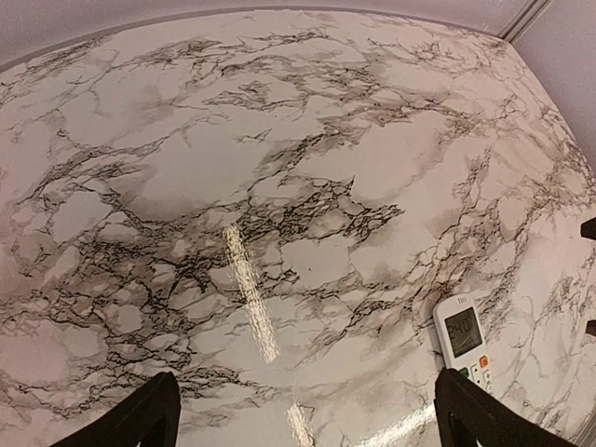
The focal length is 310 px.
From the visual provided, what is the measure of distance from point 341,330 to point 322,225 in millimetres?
88

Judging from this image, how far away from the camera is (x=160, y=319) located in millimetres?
209

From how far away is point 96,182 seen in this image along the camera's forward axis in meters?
0.229

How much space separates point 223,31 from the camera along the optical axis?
32.3 centimetres

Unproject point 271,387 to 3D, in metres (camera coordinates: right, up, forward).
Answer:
(-0.024, -0.116, 0.211)

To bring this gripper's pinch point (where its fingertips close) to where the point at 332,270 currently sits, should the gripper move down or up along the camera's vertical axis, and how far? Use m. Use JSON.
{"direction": "up", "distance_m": 0.020}

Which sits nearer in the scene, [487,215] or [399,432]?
[399,432]

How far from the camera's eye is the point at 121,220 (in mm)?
225

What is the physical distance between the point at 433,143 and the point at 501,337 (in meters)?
0.229

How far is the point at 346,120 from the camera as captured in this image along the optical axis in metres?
0.312

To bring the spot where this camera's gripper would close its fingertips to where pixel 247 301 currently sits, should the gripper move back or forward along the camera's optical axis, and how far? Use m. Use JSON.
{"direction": "forward", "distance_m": 0.136}

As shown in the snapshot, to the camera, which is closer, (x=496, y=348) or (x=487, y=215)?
(x=496, y=348)

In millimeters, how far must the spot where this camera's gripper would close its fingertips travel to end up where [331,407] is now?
150

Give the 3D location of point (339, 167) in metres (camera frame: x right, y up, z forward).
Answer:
(0.034, 0.059, 0.290)

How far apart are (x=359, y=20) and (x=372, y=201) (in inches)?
12.12

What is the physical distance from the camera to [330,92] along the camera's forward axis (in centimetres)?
32.2

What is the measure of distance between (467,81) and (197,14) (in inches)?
16.02

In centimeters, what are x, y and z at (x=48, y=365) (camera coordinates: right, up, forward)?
(-19.6, -10.4, 17.2)

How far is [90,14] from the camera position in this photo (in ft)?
0.911

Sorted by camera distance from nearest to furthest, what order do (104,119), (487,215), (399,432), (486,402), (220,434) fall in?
(486,402) → (220,434) → (399,432) → (104,119) → (487,215)

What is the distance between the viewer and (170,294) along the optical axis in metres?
0.217

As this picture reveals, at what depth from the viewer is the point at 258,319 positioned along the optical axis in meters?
0.227

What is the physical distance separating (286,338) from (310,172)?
145mm

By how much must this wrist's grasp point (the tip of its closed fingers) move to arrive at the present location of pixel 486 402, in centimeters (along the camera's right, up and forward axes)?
(4.8, 0.7, -2.8)

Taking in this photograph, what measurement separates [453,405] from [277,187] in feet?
0.721

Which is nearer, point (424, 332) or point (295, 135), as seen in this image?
point (424, 332)

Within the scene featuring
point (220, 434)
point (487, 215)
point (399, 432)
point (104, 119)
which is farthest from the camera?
point (487, 215)
